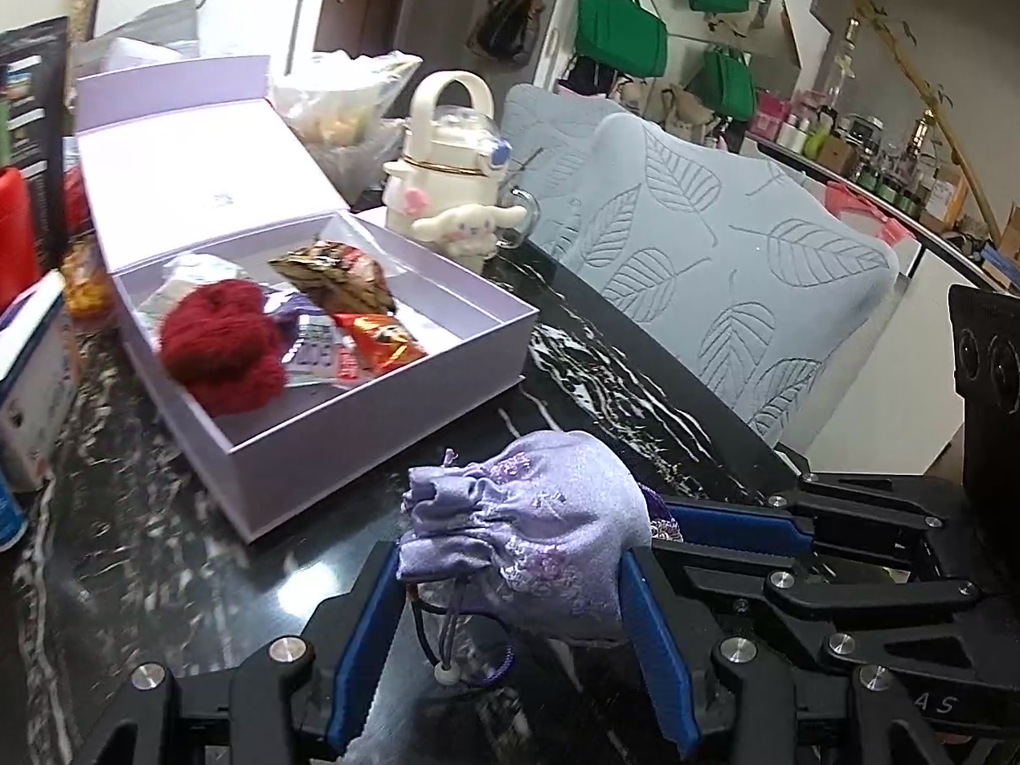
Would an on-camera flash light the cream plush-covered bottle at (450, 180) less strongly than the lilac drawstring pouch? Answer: yes
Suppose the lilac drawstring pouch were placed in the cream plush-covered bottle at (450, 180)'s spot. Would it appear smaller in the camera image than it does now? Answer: yes
